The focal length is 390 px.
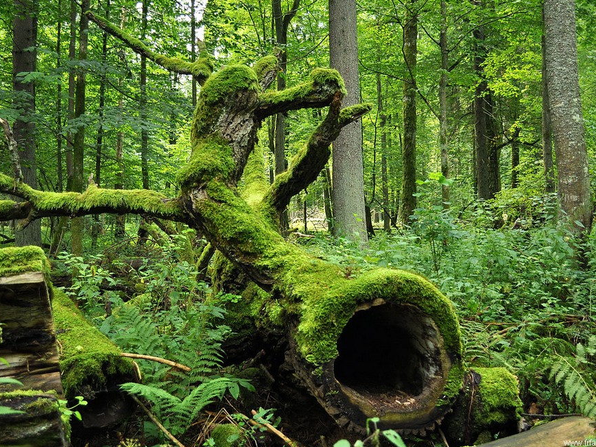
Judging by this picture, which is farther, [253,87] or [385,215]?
[385,215]

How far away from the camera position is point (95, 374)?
2.68m

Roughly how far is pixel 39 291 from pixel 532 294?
505 centimetres

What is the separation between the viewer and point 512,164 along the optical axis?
1923 cm

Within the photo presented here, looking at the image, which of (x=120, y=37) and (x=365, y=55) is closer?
(x=120, y=37)

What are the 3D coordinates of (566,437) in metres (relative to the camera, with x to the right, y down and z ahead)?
(1.72, 1.37, 2.49)

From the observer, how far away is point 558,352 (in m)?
3.51

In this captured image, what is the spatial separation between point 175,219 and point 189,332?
3.93 feet

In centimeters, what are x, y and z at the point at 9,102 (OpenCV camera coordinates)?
(-673, -283, 893)

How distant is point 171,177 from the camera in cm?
1406

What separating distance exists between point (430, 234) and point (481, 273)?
0.96 m

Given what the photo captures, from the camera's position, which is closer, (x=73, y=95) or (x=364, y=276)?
(x=364, y=276)

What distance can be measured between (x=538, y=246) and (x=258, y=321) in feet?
15.5

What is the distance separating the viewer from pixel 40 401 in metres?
1.93

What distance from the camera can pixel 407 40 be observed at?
12441mm

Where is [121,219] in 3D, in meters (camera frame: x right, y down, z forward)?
(-6.08, -0.15, 13.21)

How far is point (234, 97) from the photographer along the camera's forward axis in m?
4.15

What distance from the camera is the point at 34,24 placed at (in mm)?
9568

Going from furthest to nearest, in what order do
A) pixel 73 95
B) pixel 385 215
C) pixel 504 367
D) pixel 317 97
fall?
pixel 385 215
pixel 73 95
pixel 317 97
pixel 504 367

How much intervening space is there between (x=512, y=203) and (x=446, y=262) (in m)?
6.17

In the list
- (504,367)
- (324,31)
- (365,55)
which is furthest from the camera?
(365,55)

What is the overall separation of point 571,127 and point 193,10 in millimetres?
10528

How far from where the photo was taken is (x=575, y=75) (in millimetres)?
6249
